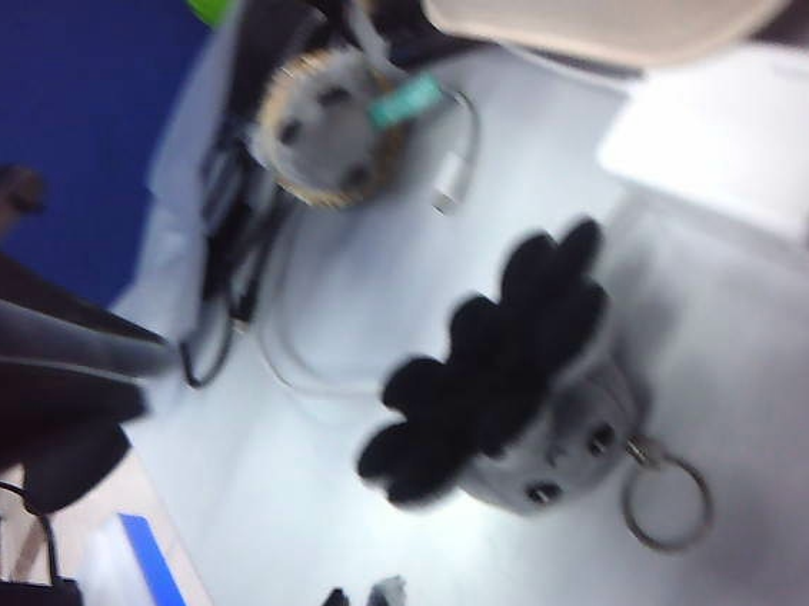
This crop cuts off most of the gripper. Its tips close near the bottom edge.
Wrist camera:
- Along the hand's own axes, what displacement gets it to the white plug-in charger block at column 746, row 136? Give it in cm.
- It's 8.7 cm to the right, 4.1 cm up and 10.1 cm forward in the gripper's frame.
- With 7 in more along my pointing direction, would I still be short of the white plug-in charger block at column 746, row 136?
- no
